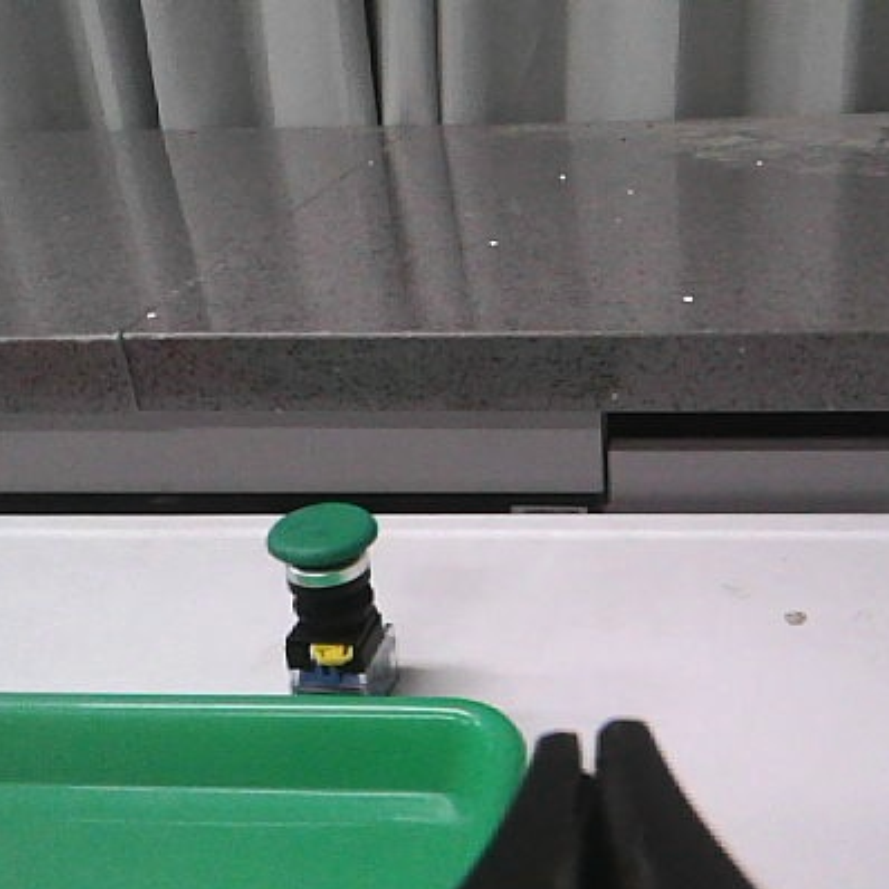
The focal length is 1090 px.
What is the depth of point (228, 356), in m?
0.51
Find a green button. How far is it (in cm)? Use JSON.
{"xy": [329, 534], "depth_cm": 38.6}
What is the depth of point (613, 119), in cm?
108.0
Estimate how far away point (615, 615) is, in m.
0.47
